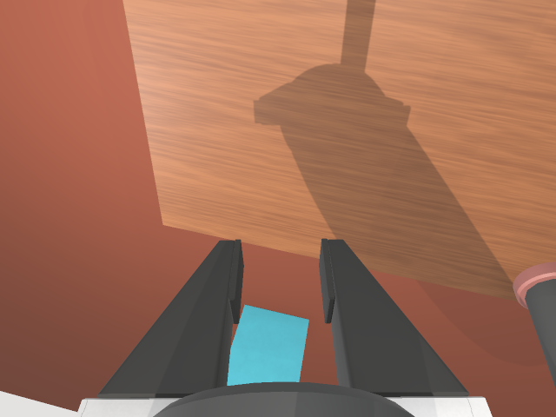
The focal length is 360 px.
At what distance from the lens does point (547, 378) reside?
5.668 feet

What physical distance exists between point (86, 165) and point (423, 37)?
1405 millimetres

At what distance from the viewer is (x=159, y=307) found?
2.052 meters

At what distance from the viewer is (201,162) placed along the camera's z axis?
1.605 ft

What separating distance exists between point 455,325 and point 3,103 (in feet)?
6.580

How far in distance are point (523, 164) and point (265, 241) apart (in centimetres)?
34.9

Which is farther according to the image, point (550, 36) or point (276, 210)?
point (276, 210)

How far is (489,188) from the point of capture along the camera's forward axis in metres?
0.426

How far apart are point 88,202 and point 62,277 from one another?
0.741 meters

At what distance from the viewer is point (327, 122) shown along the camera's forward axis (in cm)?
41.4

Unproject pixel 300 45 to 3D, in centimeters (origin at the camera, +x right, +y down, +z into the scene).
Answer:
(2.2, -16.3, 36.4)

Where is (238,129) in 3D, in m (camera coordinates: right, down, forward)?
(-0.048, -0.097, 0.443)

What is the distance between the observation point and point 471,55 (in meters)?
0.339

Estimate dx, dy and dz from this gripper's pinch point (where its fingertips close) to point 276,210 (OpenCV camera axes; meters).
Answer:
(-0.003, -0.014, 0.376)

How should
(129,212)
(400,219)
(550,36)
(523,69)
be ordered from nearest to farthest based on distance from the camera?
(550,36)
(523,69)
(400,219)
(129,212)

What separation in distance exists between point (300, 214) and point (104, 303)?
6.652 ft

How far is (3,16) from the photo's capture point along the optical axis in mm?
1086

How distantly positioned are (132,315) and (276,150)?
2.064 meters

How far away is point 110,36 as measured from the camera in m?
1.058

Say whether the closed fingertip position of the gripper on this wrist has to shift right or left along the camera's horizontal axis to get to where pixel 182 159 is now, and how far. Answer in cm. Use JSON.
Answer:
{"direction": "left", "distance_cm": 13.0}

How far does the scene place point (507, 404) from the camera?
6.432ft

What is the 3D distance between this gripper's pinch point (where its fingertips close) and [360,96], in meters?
0.292

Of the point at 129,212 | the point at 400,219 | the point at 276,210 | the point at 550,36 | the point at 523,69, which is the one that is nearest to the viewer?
the point at 550,36

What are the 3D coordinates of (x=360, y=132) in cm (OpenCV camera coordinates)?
(9.4, -8.6, 41.3)

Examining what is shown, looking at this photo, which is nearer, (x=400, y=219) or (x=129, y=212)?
(x=400, y=219)

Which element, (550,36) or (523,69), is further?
(523,69)
